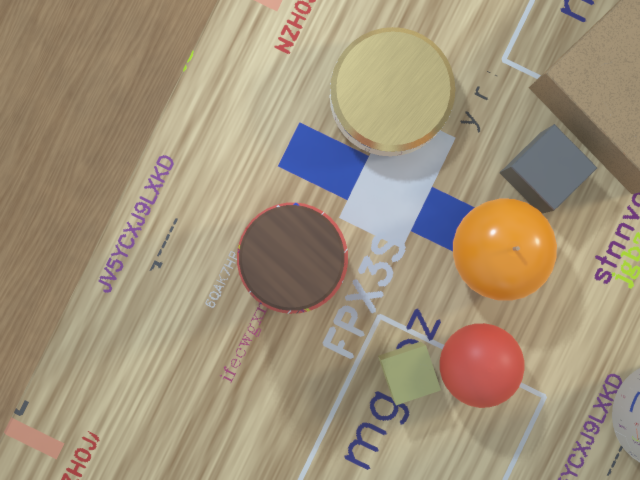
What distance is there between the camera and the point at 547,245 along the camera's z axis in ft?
2.001

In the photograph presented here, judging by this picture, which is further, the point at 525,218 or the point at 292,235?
the point at 525,218

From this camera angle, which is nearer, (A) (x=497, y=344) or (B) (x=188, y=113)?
(A) (x=497, y=344)

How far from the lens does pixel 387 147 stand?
635mm

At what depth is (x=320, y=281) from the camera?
1.823 ft

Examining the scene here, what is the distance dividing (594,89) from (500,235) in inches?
4.59

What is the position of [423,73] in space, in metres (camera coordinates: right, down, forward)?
(0.070, -0.112, 0.635)

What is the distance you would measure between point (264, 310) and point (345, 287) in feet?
0.195

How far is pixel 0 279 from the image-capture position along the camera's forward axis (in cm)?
161.1

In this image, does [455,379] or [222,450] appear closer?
[455,379]

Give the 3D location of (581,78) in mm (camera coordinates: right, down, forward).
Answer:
(172, -106, 618)

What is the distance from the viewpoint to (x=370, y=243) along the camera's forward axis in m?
0.666

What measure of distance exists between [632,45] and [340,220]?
228 millimetres

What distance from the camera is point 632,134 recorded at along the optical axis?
2.026ft

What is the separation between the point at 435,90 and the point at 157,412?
29.5 centimetres

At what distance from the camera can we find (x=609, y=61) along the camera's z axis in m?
0.619

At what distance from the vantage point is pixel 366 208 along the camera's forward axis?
0.667 m
